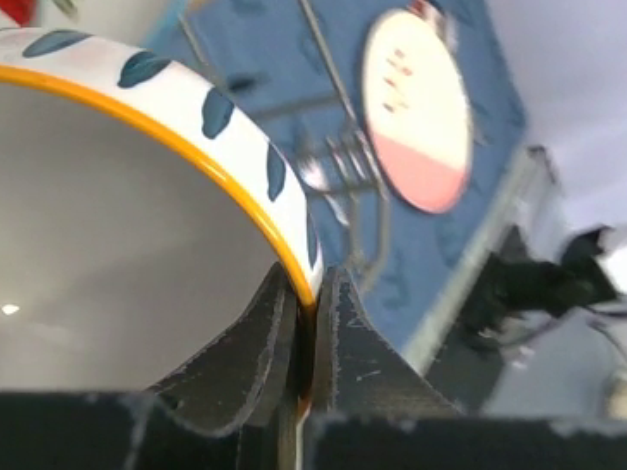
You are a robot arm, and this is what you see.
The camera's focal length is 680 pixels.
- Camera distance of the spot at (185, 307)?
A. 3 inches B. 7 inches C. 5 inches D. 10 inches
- B.
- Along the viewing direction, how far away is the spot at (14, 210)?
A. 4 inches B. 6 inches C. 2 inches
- B.
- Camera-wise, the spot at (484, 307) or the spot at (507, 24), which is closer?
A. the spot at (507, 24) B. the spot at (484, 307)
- B.
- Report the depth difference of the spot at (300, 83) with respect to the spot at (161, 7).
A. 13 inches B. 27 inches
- A.
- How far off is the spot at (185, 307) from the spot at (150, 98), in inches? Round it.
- 3 inches.
